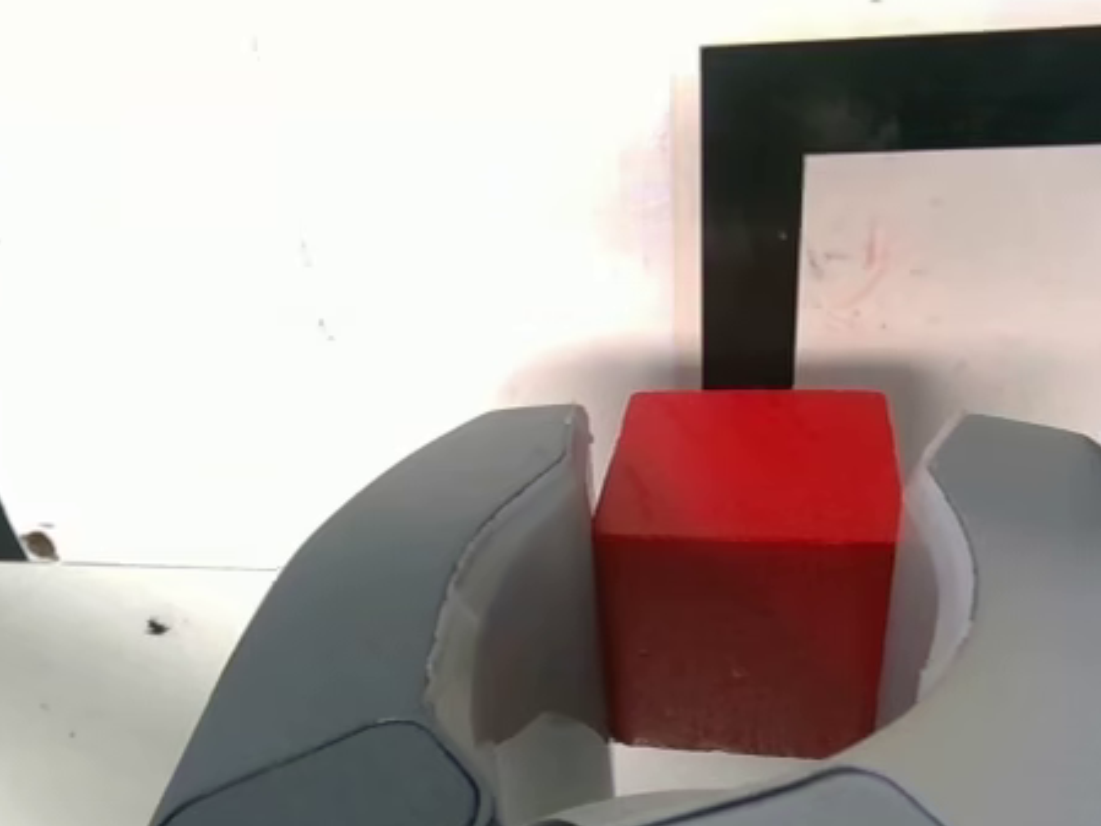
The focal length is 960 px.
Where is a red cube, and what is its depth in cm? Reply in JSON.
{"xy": [763, 636], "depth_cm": 12.4}
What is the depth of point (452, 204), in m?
0.180
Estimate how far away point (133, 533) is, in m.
0.232
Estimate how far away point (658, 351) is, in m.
0.190
